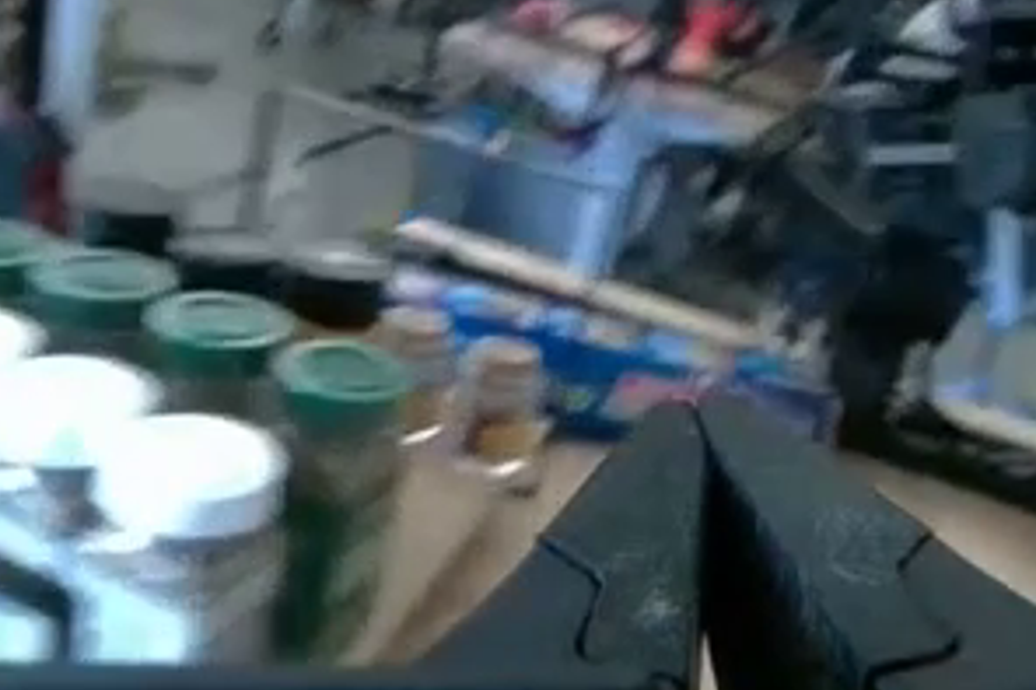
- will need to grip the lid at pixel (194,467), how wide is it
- 43 mm
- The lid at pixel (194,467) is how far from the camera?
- 275 mm
